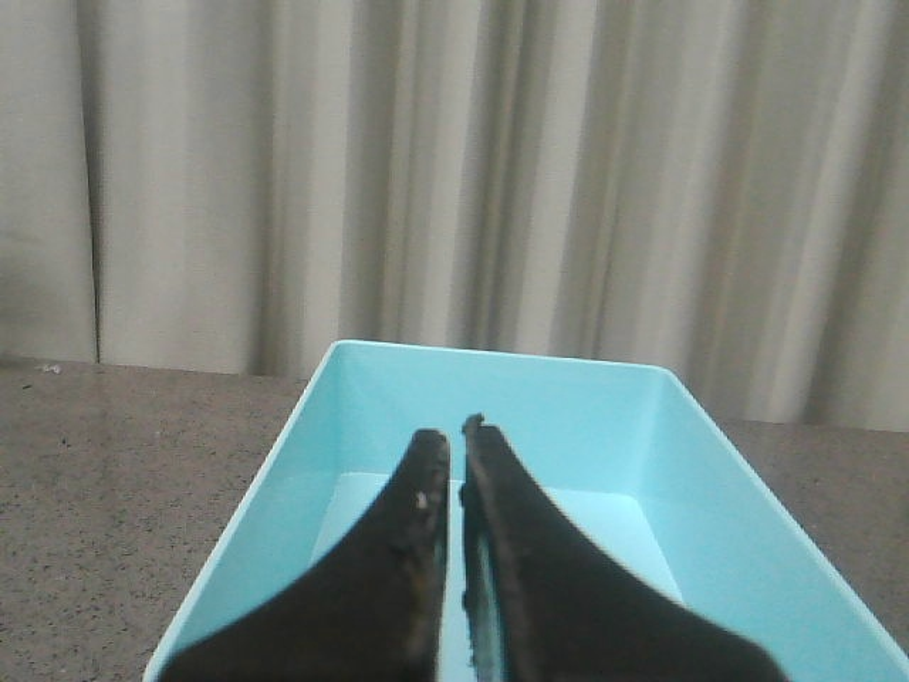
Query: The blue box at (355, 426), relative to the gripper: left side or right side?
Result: It's left for the blue box at (355, 426).
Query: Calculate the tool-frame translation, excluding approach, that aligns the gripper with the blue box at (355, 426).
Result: You'd move 0.066 m left and 0.181 m down.
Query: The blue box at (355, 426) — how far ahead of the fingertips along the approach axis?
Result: Around 0.345 m forward.
